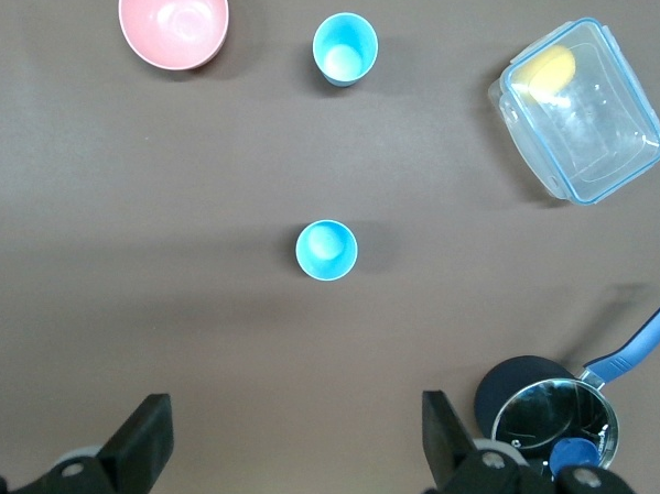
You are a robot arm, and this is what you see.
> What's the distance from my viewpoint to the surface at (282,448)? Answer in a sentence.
From where the picture was taken, the surface at (282,448) is about 66.4 centimetres away.
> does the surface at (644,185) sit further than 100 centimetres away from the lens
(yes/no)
No
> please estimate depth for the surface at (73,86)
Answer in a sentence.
From the look of it, the surface at (73,86) is 57.5 centimetres from the camera.
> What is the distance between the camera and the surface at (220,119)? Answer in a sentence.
Seen from the camera, the surface at (220,119) lies at a depth of 58.4 centimetres.
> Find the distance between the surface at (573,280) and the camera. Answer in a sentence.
The camera sees the surface at (573,280) at a depth of 62.1 centimetres.
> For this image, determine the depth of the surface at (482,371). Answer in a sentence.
The camera is separated from the surface at (482,371) by 64.5 centimetres.
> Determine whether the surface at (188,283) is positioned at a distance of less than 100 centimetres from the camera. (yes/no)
Yes
